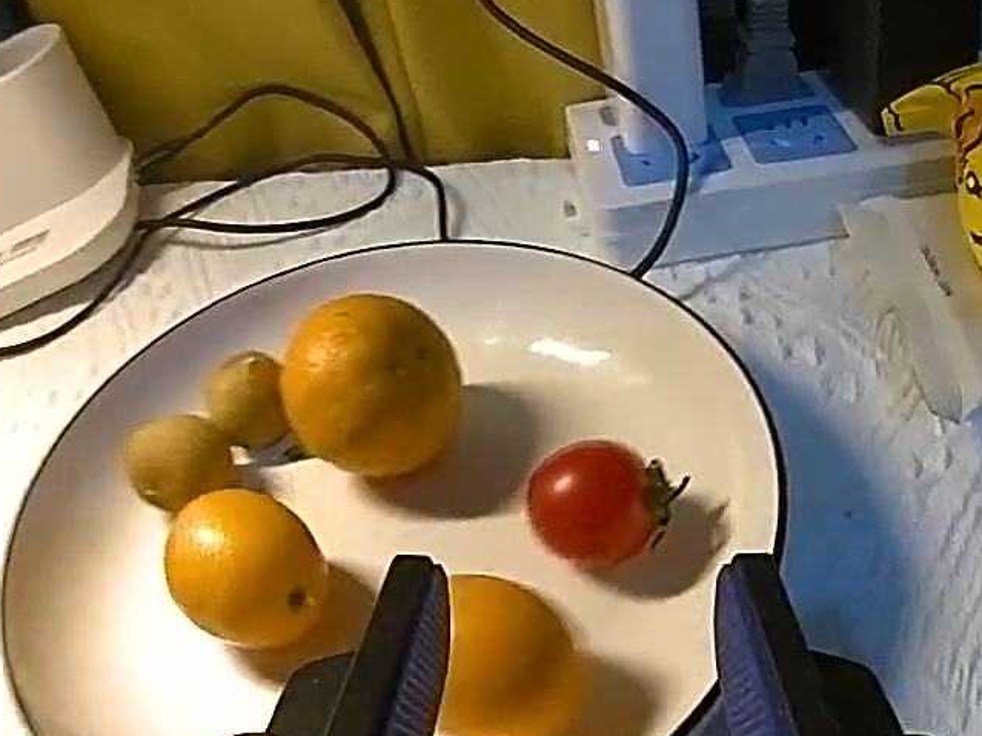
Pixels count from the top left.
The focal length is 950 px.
Input: The white plate at column 572, row 349 won't move. To reach it, does the tomato at column 597, row 503 go up or down in the image?
Output: up
Input: Hey, quick question: would the tomato at column 597, row 503 be narrow enough for the gripper if the fingers open to 6 cm? (Y/N)
Output: Y
